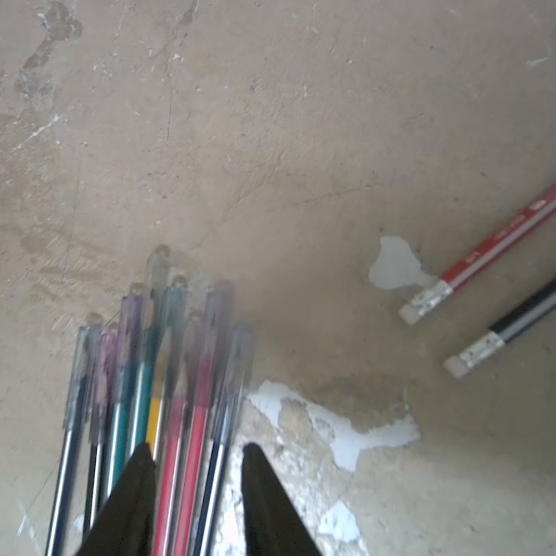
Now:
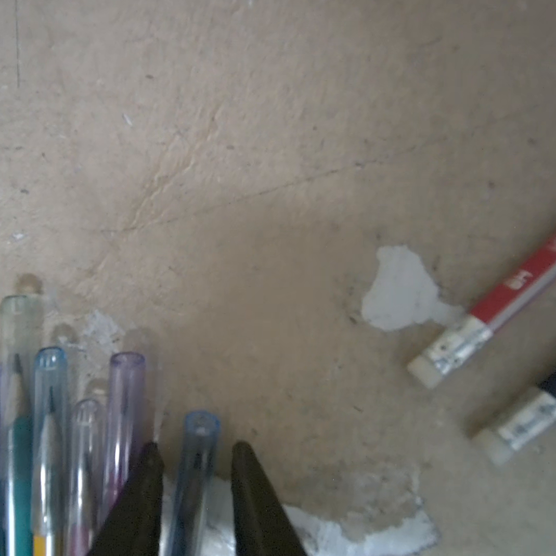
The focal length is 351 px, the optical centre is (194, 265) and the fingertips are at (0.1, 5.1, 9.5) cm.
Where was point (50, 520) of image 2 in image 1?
[163, 390]
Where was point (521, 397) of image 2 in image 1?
[477, 337]
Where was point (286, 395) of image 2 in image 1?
[316, 327]
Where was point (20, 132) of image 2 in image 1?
[165, 164]
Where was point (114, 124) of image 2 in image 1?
[220, 160]
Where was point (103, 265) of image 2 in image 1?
[206, 241]
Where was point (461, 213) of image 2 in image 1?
[436, 216]
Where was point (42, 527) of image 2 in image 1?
[158, 394]
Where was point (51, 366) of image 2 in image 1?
[173, 296]
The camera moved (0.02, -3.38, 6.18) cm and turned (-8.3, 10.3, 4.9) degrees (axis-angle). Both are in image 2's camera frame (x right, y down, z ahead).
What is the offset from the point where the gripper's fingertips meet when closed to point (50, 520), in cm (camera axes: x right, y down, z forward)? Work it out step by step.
Same point in image 1: (163, 390)
Lens distortion: small
Without the rotation = (163, 390) rotated by (8.3, -10.3, -4.9) degrees = (109, 343)
Shift in y = 343 - 520 = -177 px
Pixels from centre = 343 - 265 = 78 px
Depth = (focal length * move down - pixels from centre * move ahead) / shift = (351 * (-3.38) - 78 * 6.18) / (-177) = (-1186.38 - 482.04) / (-177) = -1668.42 / (-177) = 9.4 cm
Right of the camera ~ -3.9 cm
Down from the camera ~ 6.4 cm
From the fingertips = (right, down, depth) - fingertips = (-3.9, 6.4, 9.4) - (0.1, 5.1, 9.5) = (-4.0, 1.3, -0.1) cm
Would closing now pinch that exact spot? maybe
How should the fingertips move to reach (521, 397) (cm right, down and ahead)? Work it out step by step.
Same point in image 1: (477, 337)
Lens distortion: small
Without the rotation = (477, 337) rotated by (8.3, -10.3, -4.9) degrees = (385, 261)
Shift in x = 385 - 521 = -136 px
Pixels from centre = 385 - 194 = 191 px
Depth = (focal length * move right - pixels from centre * move ahead) / shift = (351 * 0.02 - 191 * 6.18) / (-136) = (7.02 - 1180.38) / (-136) = -1173.36 / (-136) = 8.6 cm
Right of the camera ~ 8.0 cm
Down from the camera ~ 3.0 cm
From the fingertips = (right, down, depth) - fingertips = (8.0, 3.0, 8.6) - (0.1, 5.1, 9.5) = (7.9, -2.1, -0.9) cm
Would closing now pinch that exact spot? no
